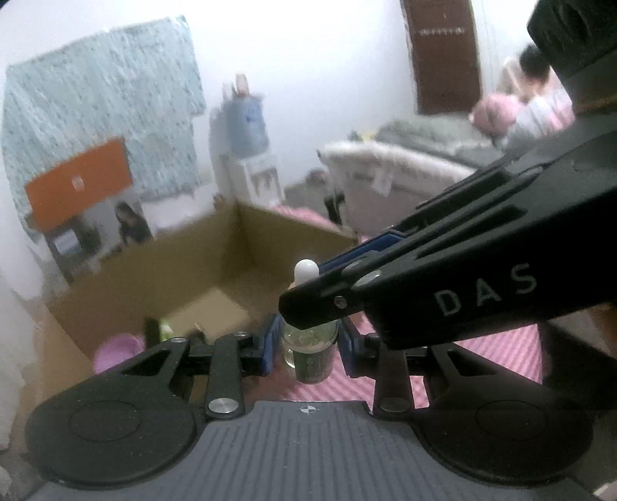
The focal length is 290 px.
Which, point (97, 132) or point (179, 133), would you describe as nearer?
point (97, 132)

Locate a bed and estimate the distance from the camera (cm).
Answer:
[405,166], 60.8 cm

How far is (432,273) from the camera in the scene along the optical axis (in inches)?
2.41

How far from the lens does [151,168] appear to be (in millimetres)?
1497

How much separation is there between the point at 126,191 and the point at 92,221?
179 millimetres

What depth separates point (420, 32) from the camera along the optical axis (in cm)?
210.7

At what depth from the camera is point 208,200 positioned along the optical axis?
1795 mm

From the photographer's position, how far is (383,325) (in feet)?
0.240

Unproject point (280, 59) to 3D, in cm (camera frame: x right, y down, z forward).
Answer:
(-20.5, -136.7, 168.9)

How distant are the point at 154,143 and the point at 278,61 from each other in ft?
3.333

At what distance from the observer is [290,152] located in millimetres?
2018

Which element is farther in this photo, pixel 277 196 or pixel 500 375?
pixel 277 196

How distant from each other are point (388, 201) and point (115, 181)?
3.154 ft

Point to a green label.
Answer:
(311, 362)

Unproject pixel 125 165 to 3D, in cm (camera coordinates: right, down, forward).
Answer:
(-69.6, -33.9, 89.7)

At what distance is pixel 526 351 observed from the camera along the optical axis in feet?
0.736

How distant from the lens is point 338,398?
9.31 inches

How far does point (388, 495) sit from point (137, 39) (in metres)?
1.962

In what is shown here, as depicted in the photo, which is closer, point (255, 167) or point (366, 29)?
point (255, 167)
